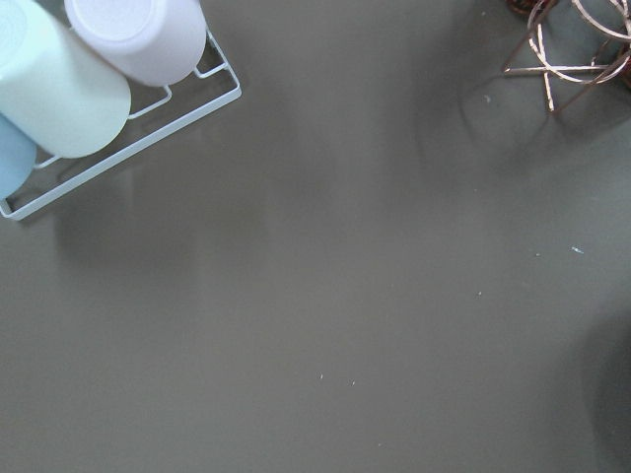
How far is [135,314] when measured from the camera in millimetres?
394

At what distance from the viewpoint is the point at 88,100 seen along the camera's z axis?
1.017 ft

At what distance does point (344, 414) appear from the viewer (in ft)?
1.255

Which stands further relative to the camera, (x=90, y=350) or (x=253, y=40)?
(x=253, y=40)

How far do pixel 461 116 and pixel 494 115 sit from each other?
3.1 cm

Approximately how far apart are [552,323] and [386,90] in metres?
0.258

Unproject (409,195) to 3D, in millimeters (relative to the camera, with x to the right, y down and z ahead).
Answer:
(85, -39, 415)

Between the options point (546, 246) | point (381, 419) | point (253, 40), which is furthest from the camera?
point (253, 40)

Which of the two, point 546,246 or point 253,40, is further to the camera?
point 253,40

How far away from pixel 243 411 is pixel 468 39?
401 mm

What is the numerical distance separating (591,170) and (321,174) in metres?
0.248

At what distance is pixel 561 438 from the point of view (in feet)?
1.260

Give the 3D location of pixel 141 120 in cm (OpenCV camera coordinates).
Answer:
(-16.0, -10.9, 42.0)

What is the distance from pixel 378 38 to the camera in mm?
443

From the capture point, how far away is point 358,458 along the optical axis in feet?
1.238

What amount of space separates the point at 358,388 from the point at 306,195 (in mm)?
173

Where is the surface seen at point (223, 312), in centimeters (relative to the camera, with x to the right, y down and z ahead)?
(-8.0, 6.4, 39.6)

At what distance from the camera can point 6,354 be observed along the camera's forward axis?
1.258ft

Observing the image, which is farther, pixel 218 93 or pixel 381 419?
pixel 218 93

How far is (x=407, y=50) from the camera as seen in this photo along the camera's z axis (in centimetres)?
44.1

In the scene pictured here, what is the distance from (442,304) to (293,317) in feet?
0.427

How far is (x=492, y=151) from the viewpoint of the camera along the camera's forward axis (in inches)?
16.65

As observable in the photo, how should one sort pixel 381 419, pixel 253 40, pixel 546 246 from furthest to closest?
1. pixel 253 40
2. pixel 546 246
3. pixel 381 419
